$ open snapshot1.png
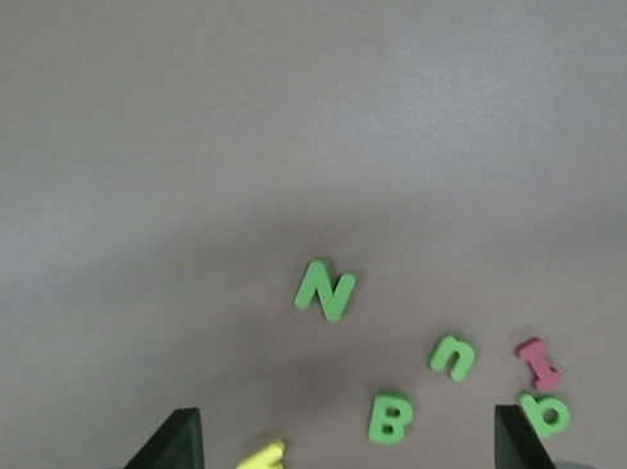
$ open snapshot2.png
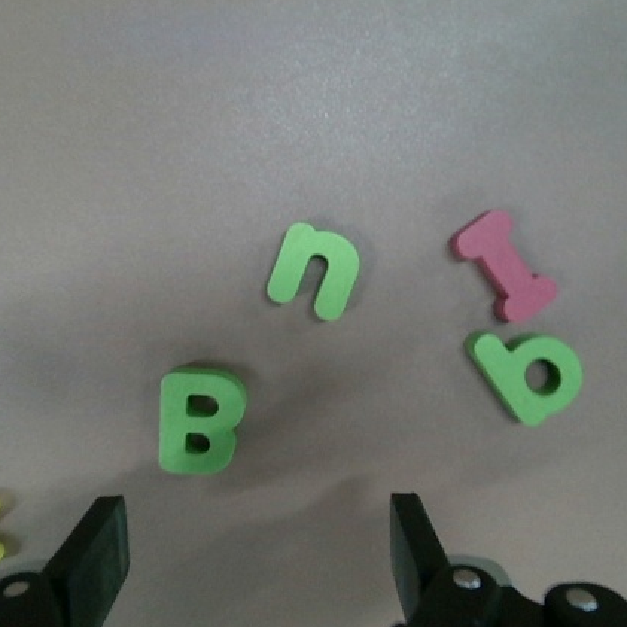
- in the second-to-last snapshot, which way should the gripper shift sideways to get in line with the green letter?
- Right
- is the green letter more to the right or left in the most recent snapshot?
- Left
